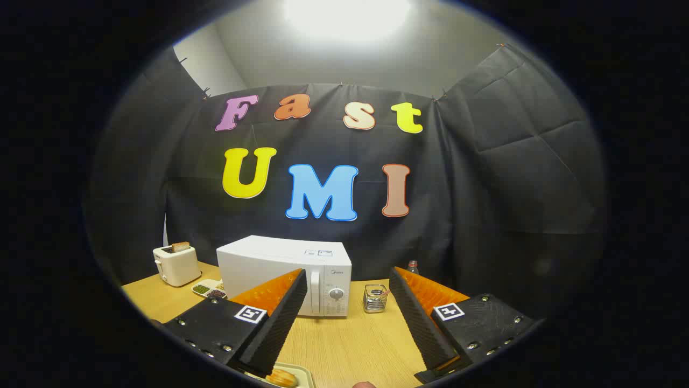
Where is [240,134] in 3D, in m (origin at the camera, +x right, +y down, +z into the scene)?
(-0.629, -0.435, 0.807)

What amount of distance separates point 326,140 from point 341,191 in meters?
0.315

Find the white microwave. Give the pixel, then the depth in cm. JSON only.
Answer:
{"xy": [280, 256], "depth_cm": 42.1}

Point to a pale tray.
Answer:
[301, 371]

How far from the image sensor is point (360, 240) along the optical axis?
81.9cm

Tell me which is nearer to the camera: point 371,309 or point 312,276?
point 312,276

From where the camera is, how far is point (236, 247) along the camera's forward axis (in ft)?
1.451

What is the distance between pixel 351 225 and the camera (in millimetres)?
825

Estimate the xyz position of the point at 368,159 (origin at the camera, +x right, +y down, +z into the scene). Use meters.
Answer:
(0.095, -0.240, 0.862)

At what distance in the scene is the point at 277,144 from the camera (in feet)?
2.734

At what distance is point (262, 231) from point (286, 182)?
0.303m

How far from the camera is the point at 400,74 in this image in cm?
139.4

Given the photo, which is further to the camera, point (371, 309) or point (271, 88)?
point (271, 88)

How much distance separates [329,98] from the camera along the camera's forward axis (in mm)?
891

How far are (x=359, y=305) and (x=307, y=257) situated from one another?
0.297 meters

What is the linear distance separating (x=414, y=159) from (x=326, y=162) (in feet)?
1.508

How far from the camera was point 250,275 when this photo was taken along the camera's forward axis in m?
0.386

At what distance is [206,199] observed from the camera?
72.2 centimetres

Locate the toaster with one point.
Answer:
(176,264)
